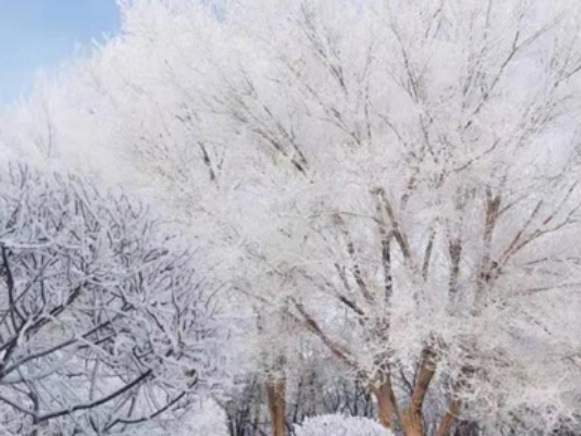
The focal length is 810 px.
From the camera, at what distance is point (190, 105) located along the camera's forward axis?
14.2 metres

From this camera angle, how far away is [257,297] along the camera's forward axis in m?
13.5

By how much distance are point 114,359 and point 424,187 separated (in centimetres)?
909

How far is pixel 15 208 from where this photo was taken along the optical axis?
3.87 metres

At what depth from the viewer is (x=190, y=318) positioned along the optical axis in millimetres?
4331

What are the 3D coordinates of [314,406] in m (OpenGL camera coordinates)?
(0.63, -5.09, -22.03)

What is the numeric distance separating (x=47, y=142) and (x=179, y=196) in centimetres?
515

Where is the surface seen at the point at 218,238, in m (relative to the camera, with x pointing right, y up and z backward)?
(-1.15, -0.32, -12.97)

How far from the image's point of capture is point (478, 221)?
13.3m

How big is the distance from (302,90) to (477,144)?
116 inches

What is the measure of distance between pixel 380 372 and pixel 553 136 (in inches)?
192

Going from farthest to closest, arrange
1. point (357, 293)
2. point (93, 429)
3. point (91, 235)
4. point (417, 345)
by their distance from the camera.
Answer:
point (357, 293) → point (417, 345) → point (93, 429) → point (91, 235)

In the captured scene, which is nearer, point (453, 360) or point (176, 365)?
point (176, 365)

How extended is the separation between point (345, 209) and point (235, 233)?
1808 millimetres

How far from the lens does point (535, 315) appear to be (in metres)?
12.1

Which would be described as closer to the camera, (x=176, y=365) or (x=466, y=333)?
(x=176, y=365)

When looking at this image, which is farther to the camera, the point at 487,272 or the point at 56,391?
the point at 487,272

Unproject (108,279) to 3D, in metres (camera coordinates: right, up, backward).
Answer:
(-0.90, -0.31, -3.98)

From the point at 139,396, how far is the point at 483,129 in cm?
803

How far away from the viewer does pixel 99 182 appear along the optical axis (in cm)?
513

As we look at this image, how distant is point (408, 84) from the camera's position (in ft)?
41.6

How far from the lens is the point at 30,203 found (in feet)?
13.0

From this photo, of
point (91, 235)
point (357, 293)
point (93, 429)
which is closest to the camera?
point (91, 235)
